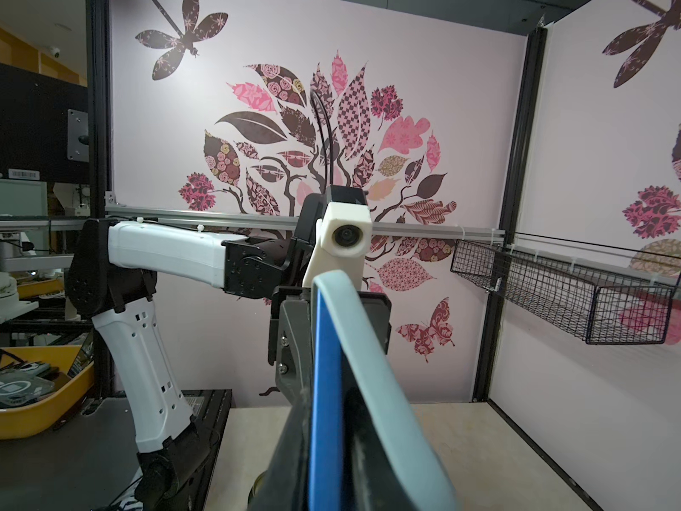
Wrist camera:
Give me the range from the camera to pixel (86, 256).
~352 millimetres
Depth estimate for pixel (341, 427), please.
~70 millimetres
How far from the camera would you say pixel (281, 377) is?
~211 millimetres
